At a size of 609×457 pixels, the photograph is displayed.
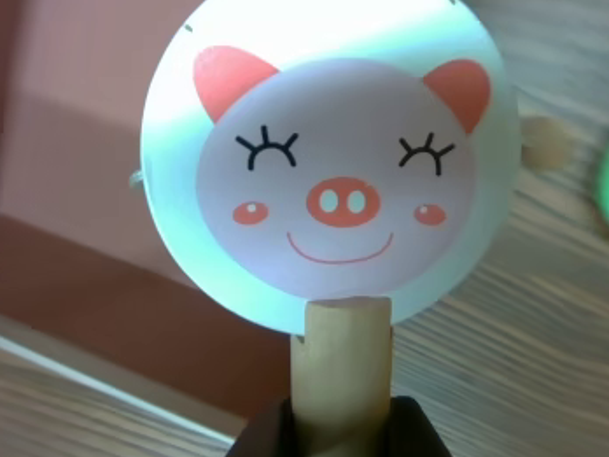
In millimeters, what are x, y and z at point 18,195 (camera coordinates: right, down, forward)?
(-137, -16, 280)

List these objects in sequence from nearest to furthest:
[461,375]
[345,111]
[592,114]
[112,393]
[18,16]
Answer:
[345,111]
[112,393]
[592,114]
[461,375]
[18,16]

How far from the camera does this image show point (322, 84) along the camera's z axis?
0.079 meters

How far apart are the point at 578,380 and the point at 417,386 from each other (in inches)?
2.53

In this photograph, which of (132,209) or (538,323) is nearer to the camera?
(538,323)

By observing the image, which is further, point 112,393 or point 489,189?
point 112,393

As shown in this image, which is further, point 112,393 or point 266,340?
point 266,340

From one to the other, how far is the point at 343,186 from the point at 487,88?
0.083ft

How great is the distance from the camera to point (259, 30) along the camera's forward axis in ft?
0.261

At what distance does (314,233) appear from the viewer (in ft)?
0.275

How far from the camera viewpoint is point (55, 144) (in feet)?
0.888

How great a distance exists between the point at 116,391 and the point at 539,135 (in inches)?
6.80

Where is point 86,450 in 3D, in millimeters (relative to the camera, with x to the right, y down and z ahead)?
(-109, 111, 291)

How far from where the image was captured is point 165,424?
276 millimetres

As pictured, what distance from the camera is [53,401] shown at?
0.292m

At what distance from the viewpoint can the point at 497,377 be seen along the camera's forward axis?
9.01 inches

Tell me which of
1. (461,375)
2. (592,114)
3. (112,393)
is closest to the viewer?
(112,393)

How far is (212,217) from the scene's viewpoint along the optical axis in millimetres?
84

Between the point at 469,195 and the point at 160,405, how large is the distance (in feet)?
0.401

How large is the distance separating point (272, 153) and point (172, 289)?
0.187 metres

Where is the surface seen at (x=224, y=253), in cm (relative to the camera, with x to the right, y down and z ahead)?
(-1.2, 0.4, 8.5)

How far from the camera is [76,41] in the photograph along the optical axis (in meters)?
0.260
